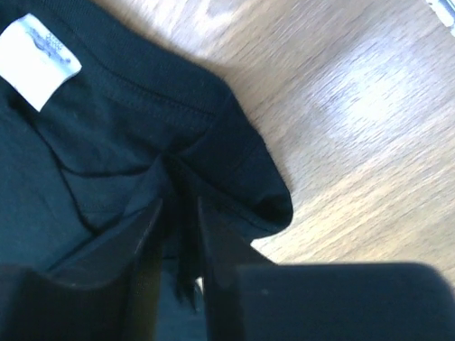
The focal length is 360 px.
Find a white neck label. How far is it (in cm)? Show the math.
Location: (32, 60)
Endpoints: (2, 32), (58, 87)
Span in the image = sqrt((58 - 2)^2 + (87 - 32)^2) = 78 px
True span ≈ 3.1 cm
Depth = focal length * true span / span in the image = 360 * 3.1 / 78 = 14.3 cm
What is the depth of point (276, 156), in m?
0.154
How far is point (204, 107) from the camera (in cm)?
14.1
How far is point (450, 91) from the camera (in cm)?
13.1
